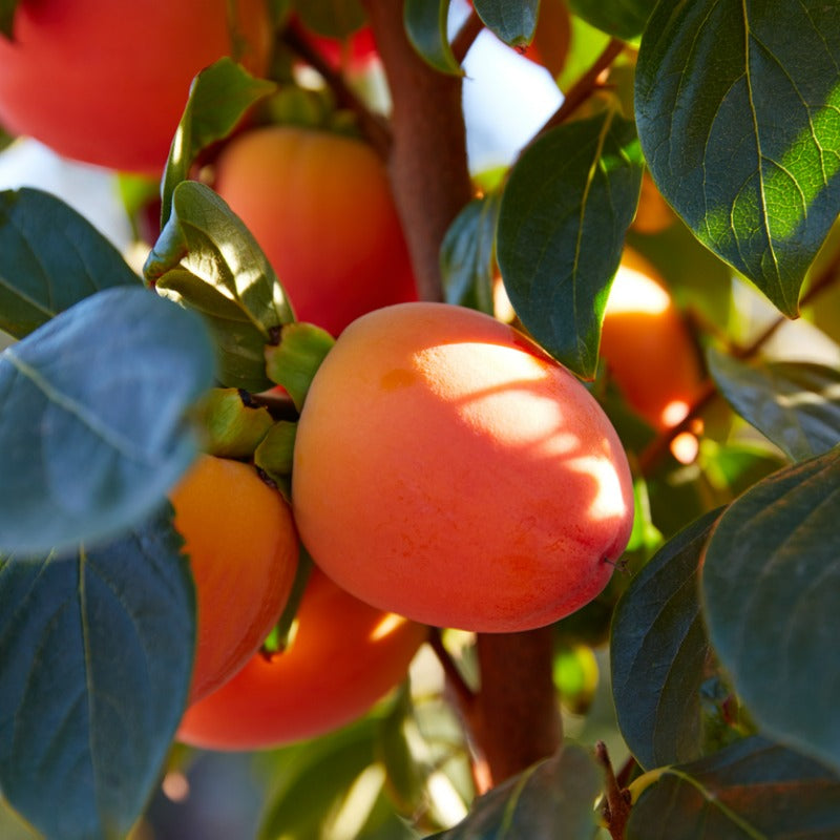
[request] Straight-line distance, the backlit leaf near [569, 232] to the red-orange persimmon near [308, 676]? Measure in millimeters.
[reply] I'd say 125 mm.
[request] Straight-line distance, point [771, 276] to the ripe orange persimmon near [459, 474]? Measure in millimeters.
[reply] I'd say 79 mm.
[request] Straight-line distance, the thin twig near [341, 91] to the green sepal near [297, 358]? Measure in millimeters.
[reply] I'd say 154 mm.
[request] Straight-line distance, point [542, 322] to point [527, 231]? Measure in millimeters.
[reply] I'd say 31 mm.
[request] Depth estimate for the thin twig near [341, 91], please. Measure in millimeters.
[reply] 502 mm.
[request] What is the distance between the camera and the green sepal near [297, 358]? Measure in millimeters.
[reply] Maybe 372 mm.
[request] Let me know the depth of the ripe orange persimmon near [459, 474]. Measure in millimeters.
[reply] Somewhere near 336 mm.
